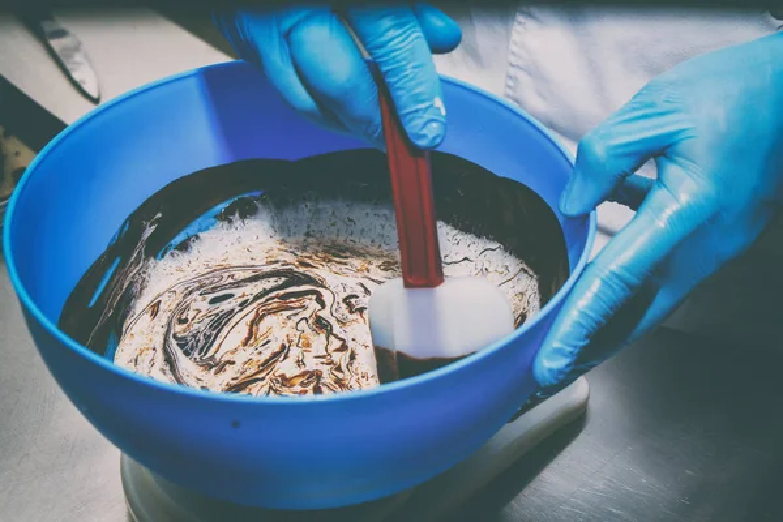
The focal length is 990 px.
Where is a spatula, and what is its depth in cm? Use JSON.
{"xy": [423, 290], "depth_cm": 45.5}
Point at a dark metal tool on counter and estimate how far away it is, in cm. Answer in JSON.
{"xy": [64, 51], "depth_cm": 66.6}
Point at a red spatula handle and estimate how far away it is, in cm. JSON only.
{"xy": [410, 200], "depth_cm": 43.7}
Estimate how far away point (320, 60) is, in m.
0.43
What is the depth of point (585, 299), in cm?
41.2
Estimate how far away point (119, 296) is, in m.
0.49
